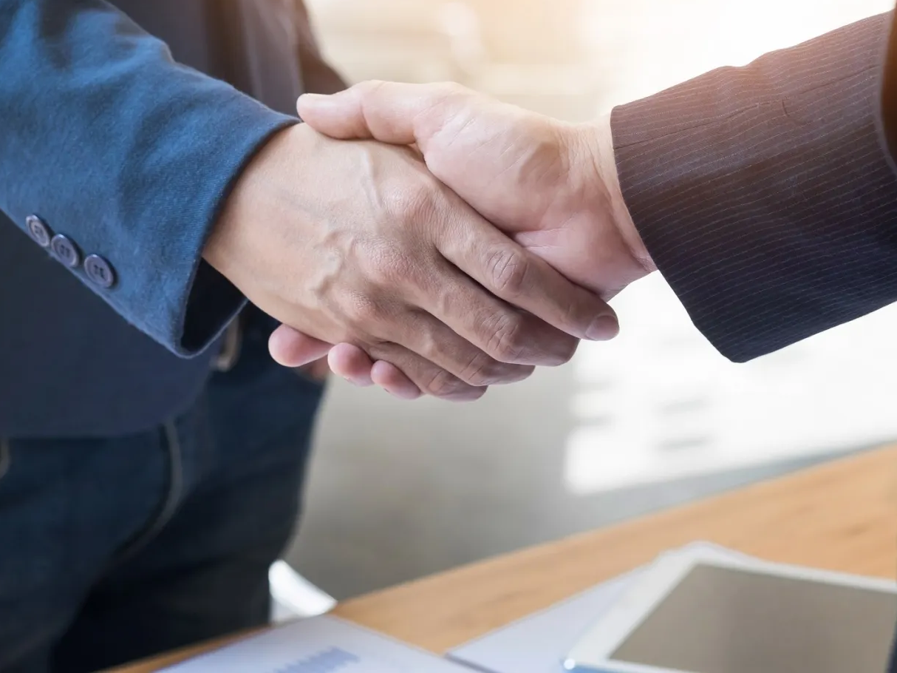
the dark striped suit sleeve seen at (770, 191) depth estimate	72cm
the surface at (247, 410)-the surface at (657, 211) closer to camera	the surface at (657, 211)
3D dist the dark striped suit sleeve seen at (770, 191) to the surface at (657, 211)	5cm
